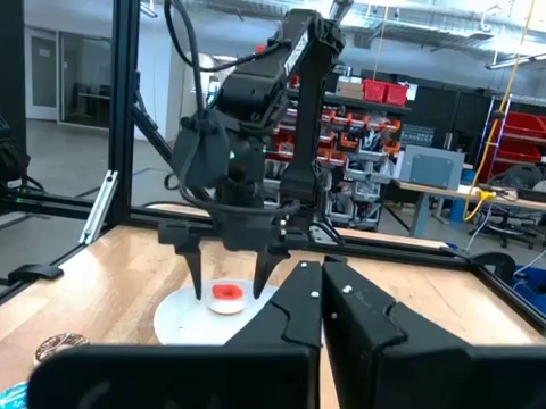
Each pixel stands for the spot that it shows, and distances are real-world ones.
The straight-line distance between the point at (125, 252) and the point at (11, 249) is 7.5 ft.
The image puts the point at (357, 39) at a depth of 14.7 ft.
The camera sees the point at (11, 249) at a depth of 7.8 ft.
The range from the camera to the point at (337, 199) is 7.5 ft.
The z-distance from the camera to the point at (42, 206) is 2.4 ft.
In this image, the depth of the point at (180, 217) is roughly 2.5 ft.
